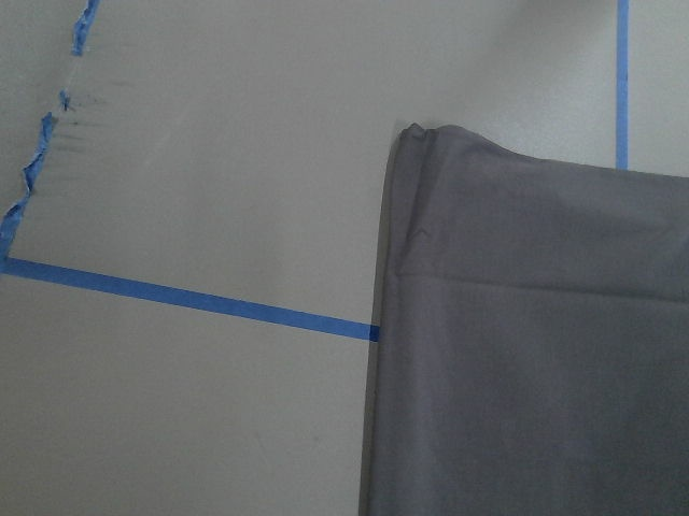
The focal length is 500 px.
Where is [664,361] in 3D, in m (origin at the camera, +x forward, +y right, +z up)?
(0.346, 0.222, -0.070)

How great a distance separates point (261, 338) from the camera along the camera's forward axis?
0.306 meters

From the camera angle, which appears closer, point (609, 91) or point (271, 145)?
point (271, 145)

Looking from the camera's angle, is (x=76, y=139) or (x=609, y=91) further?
(x=609, y=91)

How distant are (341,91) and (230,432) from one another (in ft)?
0.785

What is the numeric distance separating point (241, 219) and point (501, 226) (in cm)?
17.8

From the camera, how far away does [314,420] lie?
30.0cm

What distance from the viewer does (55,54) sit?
1.077 feet

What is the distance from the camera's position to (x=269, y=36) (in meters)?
0.359

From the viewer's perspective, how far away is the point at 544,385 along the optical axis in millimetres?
327

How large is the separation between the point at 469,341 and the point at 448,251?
6.1 cm

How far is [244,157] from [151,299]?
109 mm

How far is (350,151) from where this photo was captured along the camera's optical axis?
34.7cm

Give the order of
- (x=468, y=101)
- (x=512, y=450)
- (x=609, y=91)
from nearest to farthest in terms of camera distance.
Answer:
(x=512, y=450) → (x=468, y=101) → (x=609, y=91)

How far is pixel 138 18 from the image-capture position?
34.4cm

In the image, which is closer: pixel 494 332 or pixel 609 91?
pixel 494 332

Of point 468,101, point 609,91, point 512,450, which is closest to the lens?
point 512,450

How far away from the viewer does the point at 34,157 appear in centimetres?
31.0

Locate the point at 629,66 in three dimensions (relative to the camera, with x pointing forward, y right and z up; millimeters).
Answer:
(408, 233, 160)

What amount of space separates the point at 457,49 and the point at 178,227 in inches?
9.71

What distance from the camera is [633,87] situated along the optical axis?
40.3 cm

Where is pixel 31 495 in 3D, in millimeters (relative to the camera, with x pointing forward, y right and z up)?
(267, -168, -126)

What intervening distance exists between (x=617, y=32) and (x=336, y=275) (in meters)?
0.320
